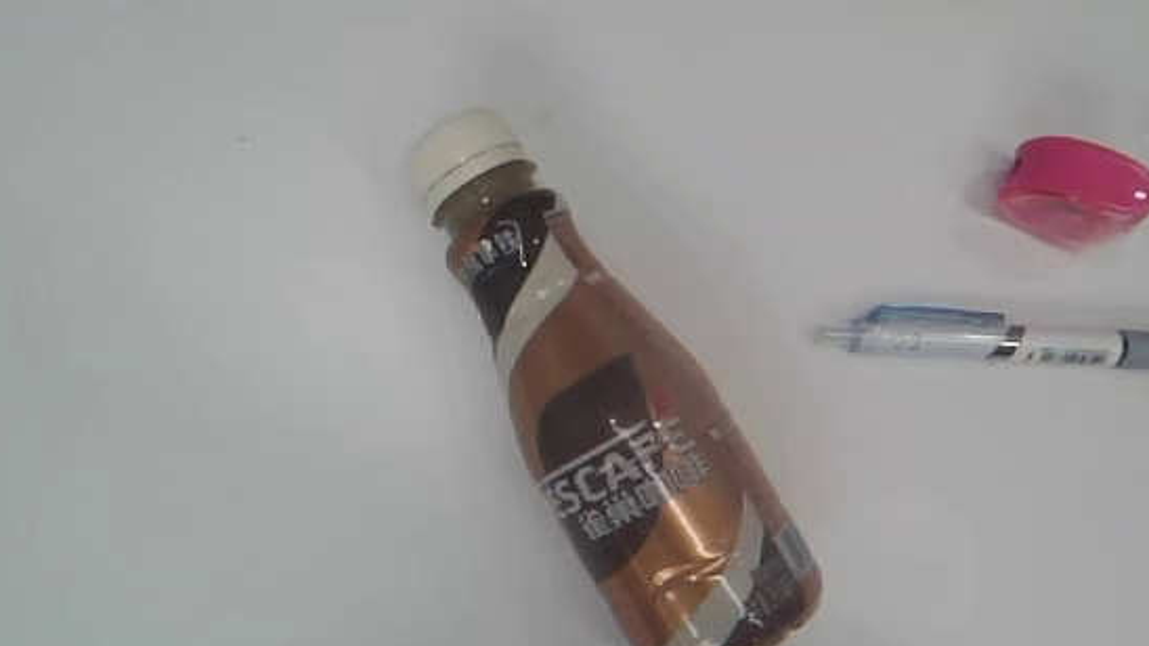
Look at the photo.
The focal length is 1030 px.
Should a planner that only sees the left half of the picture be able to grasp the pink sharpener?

No

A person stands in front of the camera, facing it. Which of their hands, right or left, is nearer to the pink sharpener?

Left

